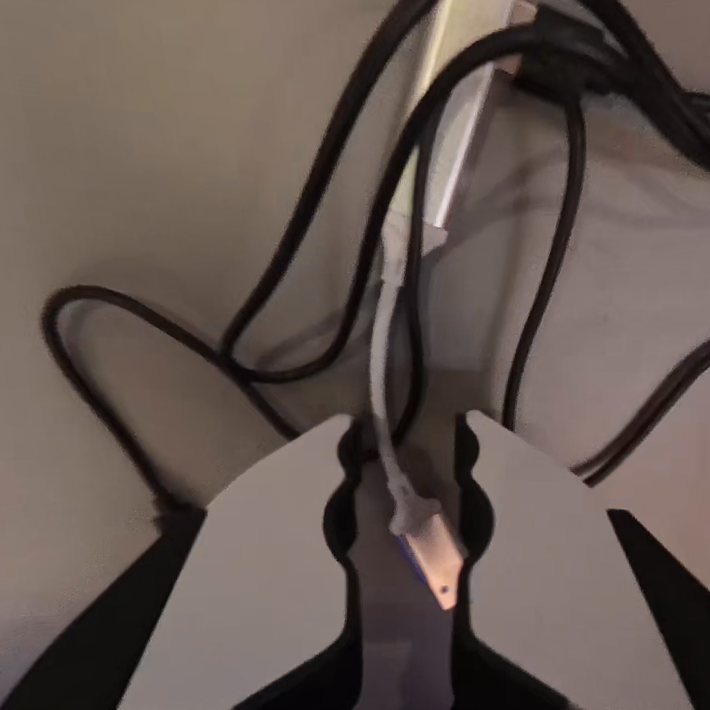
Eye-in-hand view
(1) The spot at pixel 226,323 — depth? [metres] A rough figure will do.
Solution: About 0.15 metres.
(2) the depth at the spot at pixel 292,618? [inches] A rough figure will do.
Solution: About 3 inches.
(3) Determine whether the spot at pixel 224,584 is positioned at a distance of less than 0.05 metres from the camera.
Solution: No.
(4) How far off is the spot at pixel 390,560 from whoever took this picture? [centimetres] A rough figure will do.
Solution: About 16 centimetres.
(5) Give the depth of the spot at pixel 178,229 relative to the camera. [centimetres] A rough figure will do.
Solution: About 14 centimetres.
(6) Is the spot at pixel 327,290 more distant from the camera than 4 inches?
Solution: Yes.
